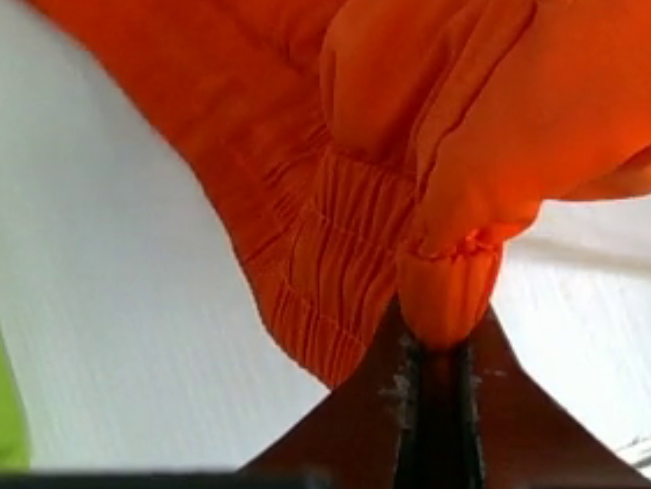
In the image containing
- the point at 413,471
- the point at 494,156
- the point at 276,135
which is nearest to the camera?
the point at 413,471

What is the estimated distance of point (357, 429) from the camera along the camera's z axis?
9.3 cm

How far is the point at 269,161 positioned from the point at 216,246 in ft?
0.143

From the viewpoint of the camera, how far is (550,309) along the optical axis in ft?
1.173

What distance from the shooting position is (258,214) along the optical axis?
32.3 centimetres

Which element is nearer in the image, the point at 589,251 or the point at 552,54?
the point at 552,54

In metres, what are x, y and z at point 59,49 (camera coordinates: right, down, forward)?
(-0.098, -0.072, 0.344)

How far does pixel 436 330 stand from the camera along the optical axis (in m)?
0.123

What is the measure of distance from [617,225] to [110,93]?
0.672ft

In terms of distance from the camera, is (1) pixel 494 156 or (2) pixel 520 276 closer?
(1) pixel 494 156

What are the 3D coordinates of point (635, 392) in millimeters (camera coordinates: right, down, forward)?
(125, 61, 360)

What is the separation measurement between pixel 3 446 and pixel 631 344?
9.29 inches

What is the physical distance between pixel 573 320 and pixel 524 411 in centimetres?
27.6

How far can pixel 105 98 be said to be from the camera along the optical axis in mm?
345

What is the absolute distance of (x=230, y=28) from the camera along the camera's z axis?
0.330m

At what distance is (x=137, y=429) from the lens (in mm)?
339

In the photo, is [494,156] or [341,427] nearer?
[341,427]

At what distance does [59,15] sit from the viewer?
0.335 metres

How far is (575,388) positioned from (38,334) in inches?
8.00

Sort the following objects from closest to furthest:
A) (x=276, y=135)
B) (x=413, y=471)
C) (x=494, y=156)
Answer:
(x=413, y=471) → (x=494, y=156) → (x=276, y=135)

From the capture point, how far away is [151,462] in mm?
339

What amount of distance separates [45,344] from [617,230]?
0.731ft

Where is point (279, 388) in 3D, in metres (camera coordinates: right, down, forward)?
(-0.018, 0.053, 0.345)
